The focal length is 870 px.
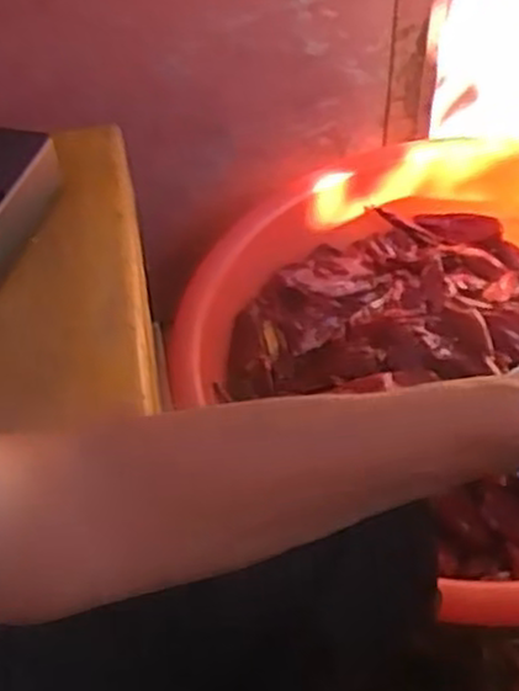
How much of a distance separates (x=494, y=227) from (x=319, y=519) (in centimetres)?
69.7

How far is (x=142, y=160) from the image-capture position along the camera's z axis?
3.145 ft

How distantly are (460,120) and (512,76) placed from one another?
12.3cm

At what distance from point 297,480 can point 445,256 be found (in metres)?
0.653

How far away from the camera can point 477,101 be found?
1248mm

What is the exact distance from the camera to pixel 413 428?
379 mm

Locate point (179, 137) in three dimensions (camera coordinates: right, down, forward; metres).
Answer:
(-0.085, -0.224, 0.955)

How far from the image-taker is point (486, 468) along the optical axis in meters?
0.393

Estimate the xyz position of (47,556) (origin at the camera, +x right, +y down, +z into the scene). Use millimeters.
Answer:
(-88, 88, 366)

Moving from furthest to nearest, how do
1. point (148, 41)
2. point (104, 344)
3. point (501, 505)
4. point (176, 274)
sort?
1. point (176, 274)
2. point (148, 41)
3. point (501, 505)
4. point (104, 344)

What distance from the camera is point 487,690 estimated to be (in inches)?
29.93

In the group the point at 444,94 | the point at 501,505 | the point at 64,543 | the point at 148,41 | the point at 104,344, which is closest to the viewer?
the point at 64,543

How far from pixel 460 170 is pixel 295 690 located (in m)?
0.642

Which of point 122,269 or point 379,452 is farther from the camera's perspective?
point 122,269

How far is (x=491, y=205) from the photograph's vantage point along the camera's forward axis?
1.004m

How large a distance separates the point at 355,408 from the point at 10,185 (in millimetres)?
322

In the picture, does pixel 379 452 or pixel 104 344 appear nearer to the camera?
pixel 379 452

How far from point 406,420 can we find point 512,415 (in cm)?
4.7

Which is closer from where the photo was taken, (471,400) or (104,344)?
(471,400)

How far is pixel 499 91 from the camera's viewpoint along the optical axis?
1281mm

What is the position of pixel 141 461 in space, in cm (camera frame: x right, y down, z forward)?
(-5.1, 5.0, 37.5)

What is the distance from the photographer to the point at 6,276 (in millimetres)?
601

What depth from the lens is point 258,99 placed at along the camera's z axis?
3.152 feet
